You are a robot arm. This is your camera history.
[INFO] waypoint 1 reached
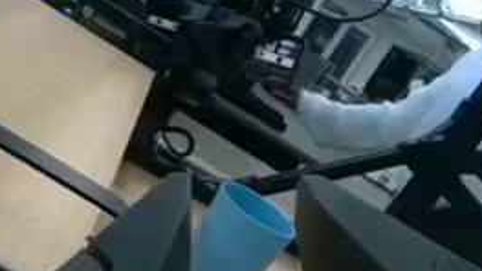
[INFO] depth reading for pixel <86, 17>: 74.7 cm
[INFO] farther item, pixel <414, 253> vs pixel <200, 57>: Pixel <200, 57>
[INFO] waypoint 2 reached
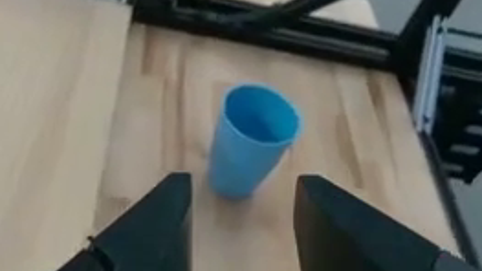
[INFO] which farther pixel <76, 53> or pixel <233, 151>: Pixel <233, 151>
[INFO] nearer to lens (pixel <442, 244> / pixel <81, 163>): Pixel <81, 163>
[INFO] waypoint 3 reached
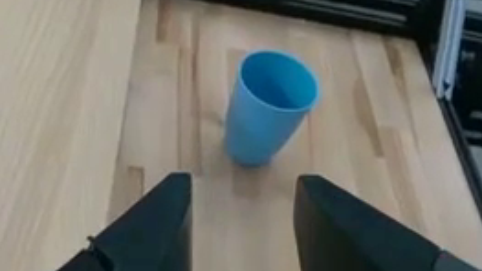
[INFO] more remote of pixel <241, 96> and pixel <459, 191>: Pixel <459, 191>
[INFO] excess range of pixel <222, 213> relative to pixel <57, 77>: 15.4 cm
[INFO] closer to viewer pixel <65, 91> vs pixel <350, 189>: Pixel <65, 91>
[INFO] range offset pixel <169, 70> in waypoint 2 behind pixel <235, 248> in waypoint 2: 13.4 cm
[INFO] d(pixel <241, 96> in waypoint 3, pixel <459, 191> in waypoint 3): 28.5 cm
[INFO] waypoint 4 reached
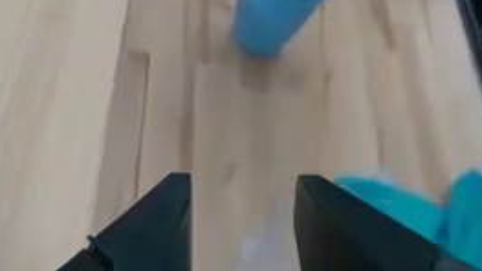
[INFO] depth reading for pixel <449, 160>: 59.6 cm
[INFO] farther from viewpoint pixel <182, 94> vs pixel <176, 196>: Pixel <182, 94>
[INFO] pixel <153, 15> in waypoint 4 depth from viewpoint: 57.1 cm
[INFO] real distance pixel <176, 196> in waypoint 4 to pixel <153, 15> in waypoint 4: 50.0 cm
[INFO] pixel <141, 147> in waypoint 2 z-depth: 62.3 cm
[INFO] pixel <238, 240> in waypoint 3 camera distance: 55.4 cm
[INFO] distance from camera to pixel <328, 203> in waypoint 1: 9.2 cm
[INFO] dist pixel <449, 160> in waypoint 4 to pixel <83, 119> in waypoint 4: 39.8 cm
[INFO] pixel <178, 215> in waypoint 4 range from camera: 8.7 cm
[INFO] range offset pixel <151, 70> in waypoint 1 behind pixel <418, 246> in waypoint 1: 67.2 cm
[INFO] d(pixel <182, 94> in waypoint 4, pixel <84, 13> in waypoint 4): 18.5 cm
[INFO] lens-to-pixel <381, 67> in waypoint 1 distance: 429.0 cm
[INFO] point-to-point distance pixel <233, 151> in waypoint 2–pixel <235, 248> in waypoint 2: 9.4 cm
